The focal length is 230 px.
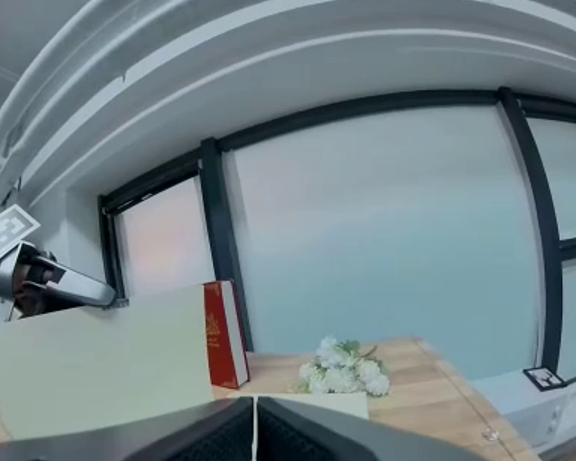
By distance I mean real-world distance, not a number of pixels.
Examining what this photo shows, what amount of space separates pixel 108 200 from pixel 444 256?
6.639 ft

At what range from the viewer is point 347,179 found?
1.11m

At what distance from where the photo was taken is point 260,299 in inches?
43.25

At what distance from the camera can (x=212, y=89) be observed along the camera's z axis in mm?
964

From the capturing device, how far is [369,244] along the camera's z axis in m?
1.04

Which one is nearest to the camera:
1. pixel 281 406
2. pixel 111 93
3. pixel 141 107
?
pixel 281 406

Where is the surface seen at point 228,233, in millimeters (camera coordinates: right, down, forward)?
(-293, 9, 1112)

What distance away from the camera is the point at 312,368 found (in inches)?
16.44

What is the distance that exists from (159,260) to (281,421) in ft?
4.63

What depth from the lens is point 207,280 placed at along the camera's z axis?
1162mm

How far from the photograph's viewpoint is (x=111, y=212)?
1326 millimetres

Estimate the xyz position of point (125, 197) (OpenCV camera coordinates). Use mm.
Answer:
(-1051, -267, 1295)

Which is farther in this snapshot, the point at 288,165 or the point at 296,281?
the point at 288,165

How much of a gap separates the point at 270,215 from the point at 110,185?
111.0cm

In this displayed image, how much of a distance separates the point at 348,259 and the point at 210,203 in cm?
72.9

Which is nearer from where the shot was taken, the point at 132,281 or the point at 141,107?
the point at 141,107

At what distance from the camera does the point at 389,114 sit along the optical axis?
113.8 cm

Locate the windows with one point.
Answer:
[402,242]
